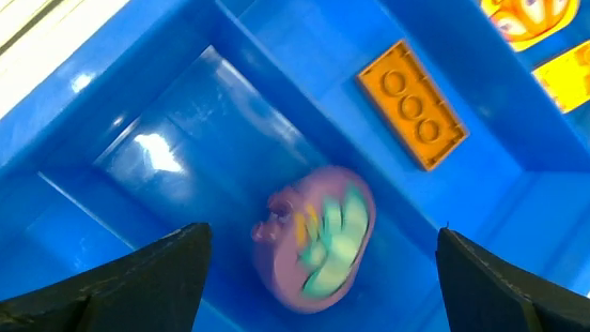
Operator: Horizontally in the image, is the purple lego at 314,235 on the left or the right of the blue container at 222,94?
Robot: right
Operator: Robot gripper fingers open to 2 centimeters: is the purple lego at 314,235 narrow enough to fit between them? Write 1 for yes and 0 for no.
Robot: 0
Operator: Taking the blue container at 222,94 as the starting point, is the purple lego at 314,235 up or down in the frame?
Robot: down
